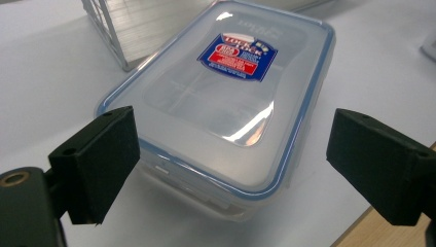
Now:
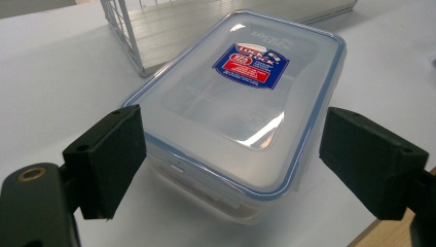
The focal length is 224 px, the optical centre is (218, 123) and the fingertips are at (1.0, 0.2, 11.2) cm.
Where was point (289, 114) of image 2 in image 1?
[279, 107]
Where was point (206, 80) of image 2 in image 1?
[191, 74]
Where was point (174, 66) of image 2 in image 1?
[157, 59]
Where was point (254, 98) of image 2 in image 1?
[241, 91]
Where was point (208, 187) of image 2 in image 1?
[195, 188]
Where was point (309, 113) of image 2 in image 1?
[299, 105]
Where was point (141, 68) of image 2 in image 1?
[123, 62]
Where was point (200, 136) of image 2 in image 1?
[185, 134]
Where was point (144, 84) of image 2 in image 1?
[125, 79]
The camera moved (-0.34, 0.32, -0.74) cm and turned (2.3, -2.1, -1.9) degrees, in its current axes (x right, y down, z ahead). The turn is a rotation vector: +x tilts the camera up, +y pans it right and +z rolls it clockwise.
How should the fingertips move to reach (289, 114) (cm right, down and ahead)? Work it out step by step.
Match in image 1: (279, 107)
Lens distortion: small
Corrected for the turn = (279, 107) rotated by (-2.3, 2.1, 1.9) degrees = (288, 118)
Shift in y = 118 - 114 = 4 px, too small to triangulate
Estimated depth ≈ 15.3 cm
Right of the camera = (x - centre x) × depth / focal length = (289 - 218) × 15.3 / 224 = 4.8 cm
Down from the camera = (y - centre y) × depth / focal length = (114 - 123) × 15.3 / 224 = -0.6 cm
Offset = (right, down, depth) - fingertips = (4.8, -0.6, 15.3) - (1.0, 0.2, 11.2) = (3.8, -0.8, 4.1) cm
Would the fingertips close on that exact spot? no
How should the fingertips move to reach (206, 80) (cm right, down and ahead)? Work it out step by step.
Match in image 1: (191, 74)
Lens distortion: small
Corrected for the turn = (191, 74) rotated by (-2.3, 2.1, 1.9) degrees = (201, 83)
Shift in x = 201 - 206 = -5 px, too small to triangulate
Estimated depth ≈ 17.0 cm
Right of the camera = (x - centre x) × depth / focal length = (206 - 218) × 17.0 / 224 = -0.9 cm
Down from the camera = (y - centre y) × depth / focal length = (80 - 123) × 17.0 / 224 = -3.3 cm
Offset = (right, down, depth) - fingertips = (-0.9, -3.3, 17.0) - (1.0, 0.2, 11.2) = (-1.9, -3.5, 5.8) cm
Would the fingertips close on that exact spot? no
